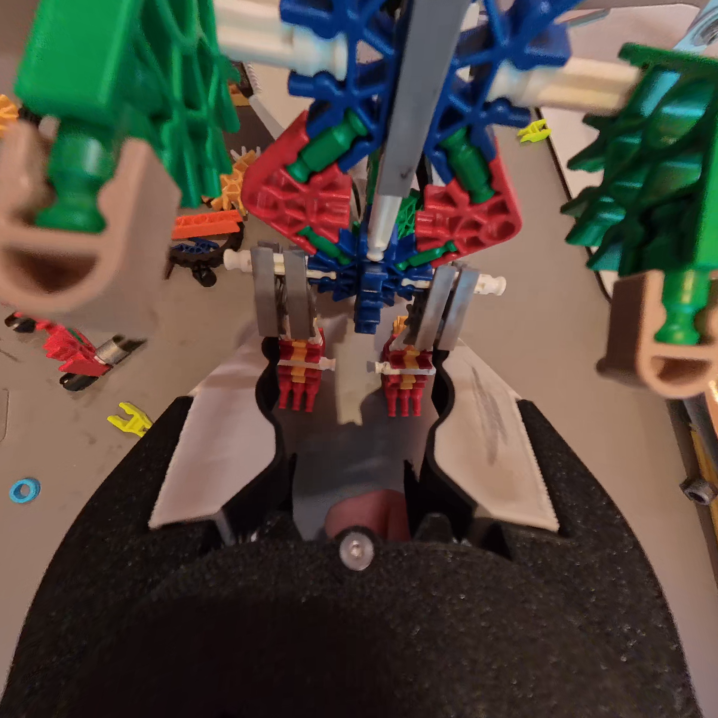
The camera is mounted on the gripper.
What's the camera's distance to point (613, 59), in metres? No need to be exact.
0.21
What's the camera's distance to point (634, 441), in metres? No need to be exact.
0.16
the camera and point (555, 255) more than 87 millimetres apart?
Yes.
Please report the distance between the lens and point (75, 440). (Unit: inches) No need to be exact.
5
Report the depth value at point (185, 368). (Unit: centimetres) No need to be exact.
15
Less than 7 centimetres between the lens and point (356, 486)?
No.
